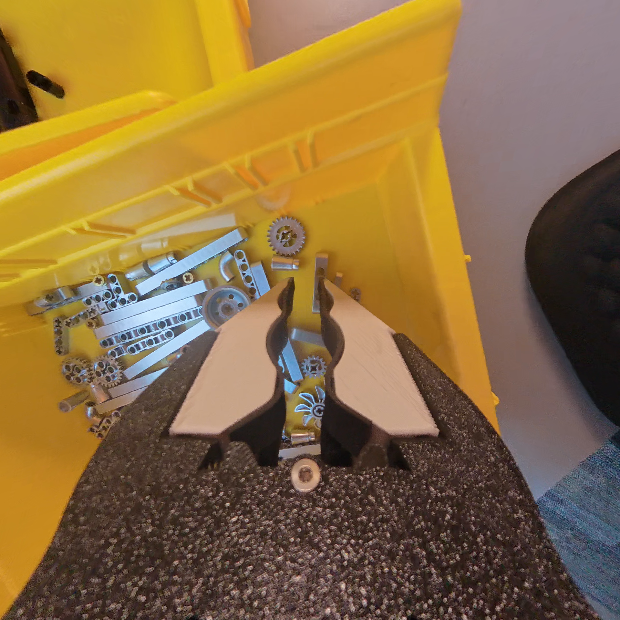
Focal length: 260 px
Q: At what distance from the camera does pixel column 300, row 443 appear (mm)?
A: 194
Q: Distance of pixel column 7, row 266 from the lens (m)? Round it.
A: 0.12
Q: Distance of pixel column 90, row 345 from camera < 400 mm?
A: Yes.
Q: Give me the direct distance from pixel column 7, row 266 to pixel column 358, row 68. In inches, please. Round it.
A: 7
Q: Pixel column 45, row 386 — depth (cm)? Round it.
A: 19
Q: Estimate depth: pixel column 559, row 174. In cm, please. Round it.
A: 15
